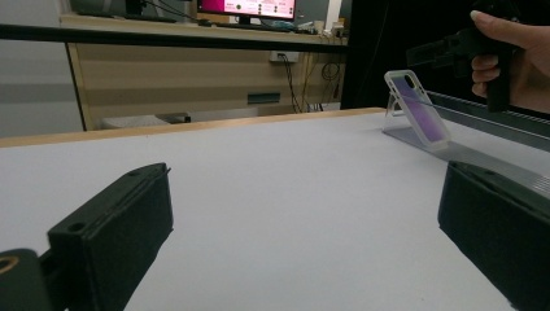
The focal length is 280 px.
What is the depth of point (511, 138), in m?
0.36
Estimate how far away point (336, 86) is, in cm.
184.1
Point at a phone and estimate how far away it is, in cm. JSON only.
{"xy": [407, 91], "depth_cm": 48.0}
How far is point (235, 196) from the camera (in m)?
0.28
